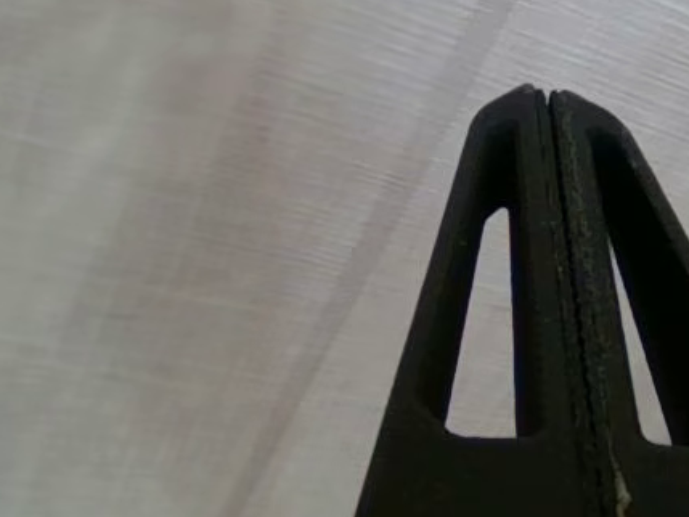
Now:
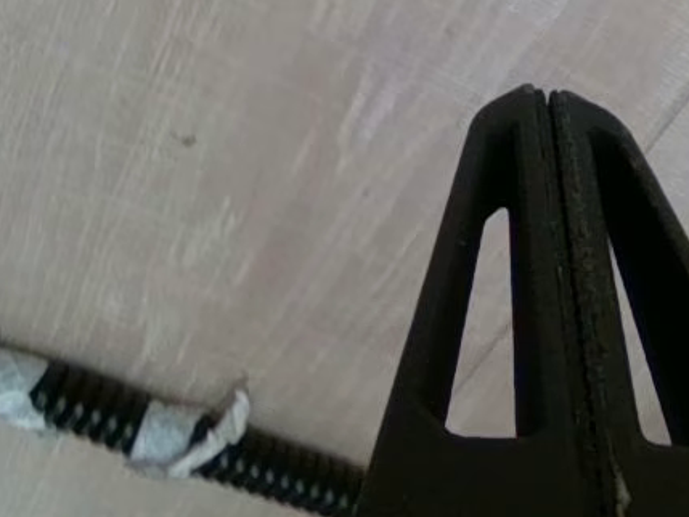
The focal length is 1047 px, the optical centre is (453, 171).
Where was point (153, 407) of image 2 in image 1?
out of view
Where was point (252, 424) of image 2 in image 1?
out of view
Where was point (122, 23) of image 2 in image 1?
out of view
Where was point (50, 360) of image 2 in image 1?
out of view
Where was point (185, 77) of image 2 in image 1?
out of view
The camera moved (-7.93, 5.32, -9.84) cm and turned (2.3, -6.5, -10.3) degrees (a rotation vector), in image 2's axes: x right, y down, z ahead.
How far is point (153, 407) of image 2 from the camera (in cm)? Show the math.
Same point in image 1: out of view, so can't triangulate
Estimated depth ~ 37.3 cm
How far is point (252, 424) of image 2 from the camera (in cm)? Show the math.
Same point in image 1: out of view, so can't triangulate
Estimated depth ~ 39.8 cm
